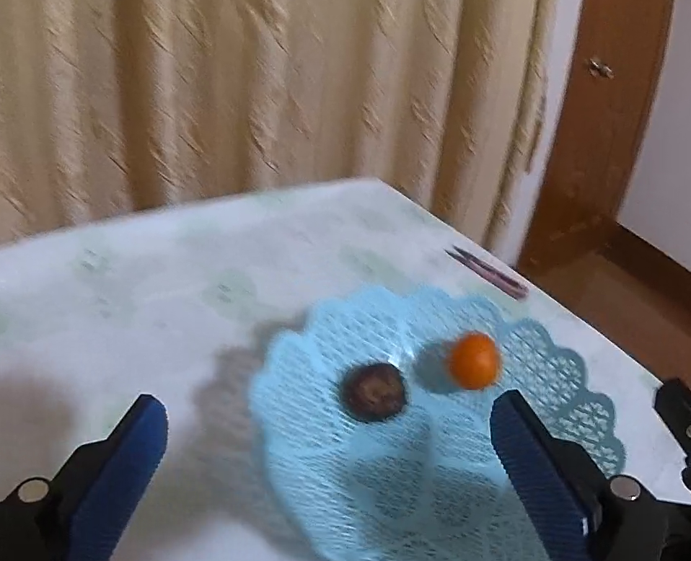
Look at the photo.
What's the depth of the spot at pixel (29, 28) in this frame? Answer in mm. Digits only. 381
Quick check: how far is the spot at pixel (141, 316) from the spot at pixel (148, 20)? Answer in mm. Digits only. 381
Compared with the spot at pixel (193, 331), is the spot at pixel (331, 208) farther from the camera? yes
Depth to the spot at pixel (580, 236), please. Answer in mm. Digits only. 1963
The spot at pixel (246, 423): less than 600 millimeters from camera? yes
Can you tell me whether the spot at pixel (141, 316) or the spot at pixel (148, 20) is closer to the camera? spot at pixel (141, 316)
